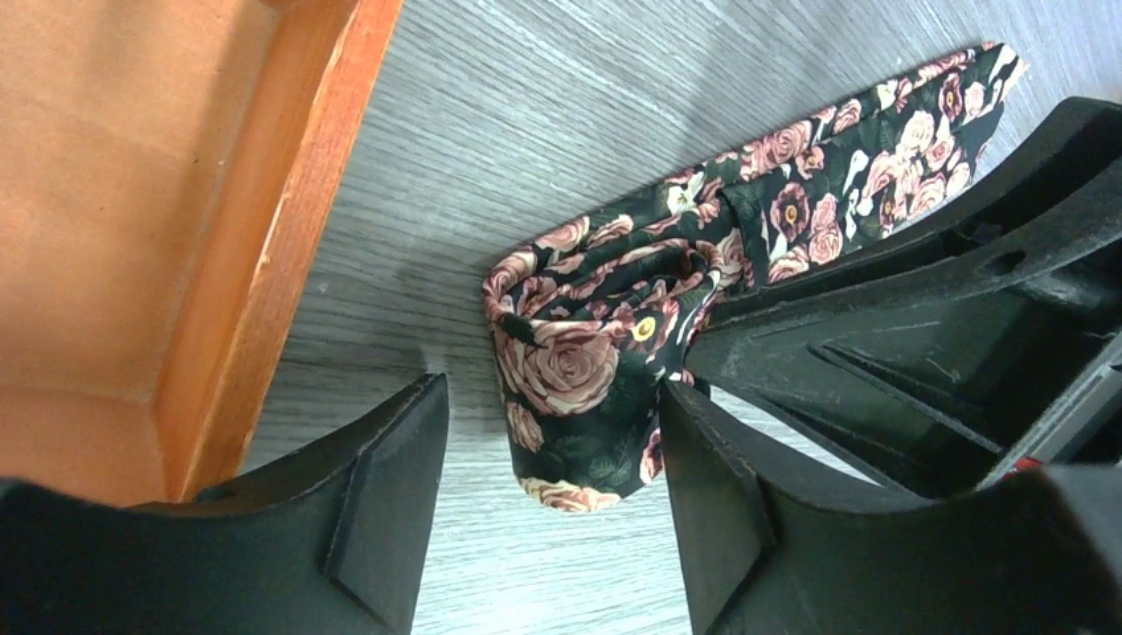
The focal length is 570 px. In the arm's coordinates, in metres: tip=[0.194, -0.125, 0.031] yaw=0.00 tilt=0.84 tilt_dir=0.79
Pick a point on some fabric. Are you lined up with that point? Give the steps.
Fabric: pixel (601, 294)
Where the gripper would land, going straight down: (551, 389)
Error right in the picture ≈ 0.027 m
Error up in the picture ≈ 0.019 m
Picture right, in the arm's axes = (cos(yaw), sin(yaw)) = (cos(0.00), sin(0.00)) = (1.000, 0.000)
Picture up, in the arm's axes = (-sin(yaw), cos(yaw)) = (0.000, 1.000)
Move = error right × picture right + error up × picture up = 0.027 × (1.000, 0.000) + 0.019 × (0.000, 1.000) = (0.027, 0.019) m
Goal = tip + move = (0.194, -0.125) + (0.027, 0.019) = (0.221, -0.106) m
Length of the move = √(0.027² + 0.019²) = 0.033 m
Lined up (within 0.02 m)? 0.033 ≥ 0.02, so no
